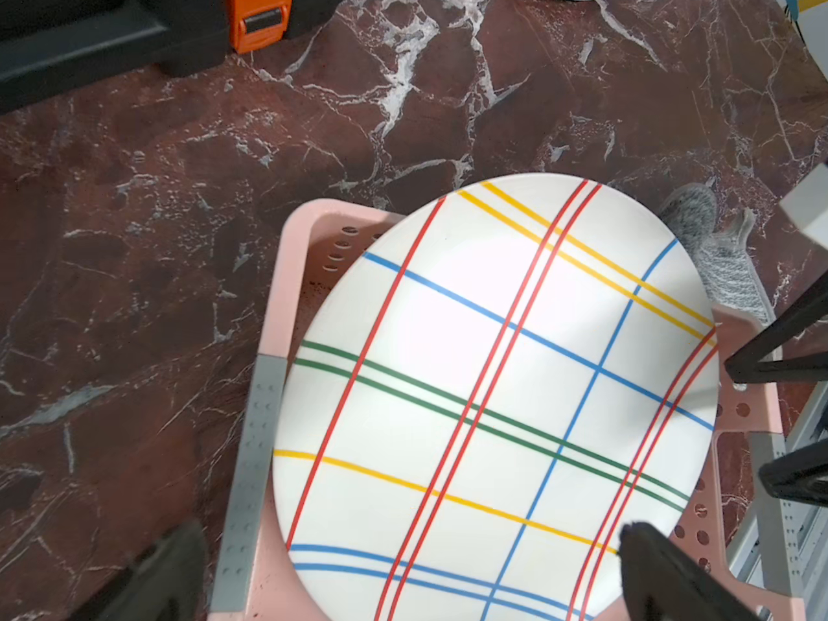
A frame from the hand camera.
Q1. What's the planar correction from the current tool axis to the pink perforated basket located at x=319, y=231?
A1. 1.5 inches left / 1.0 inches up

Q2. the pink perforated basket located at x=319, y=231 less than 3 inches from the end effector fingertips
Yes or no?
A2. No

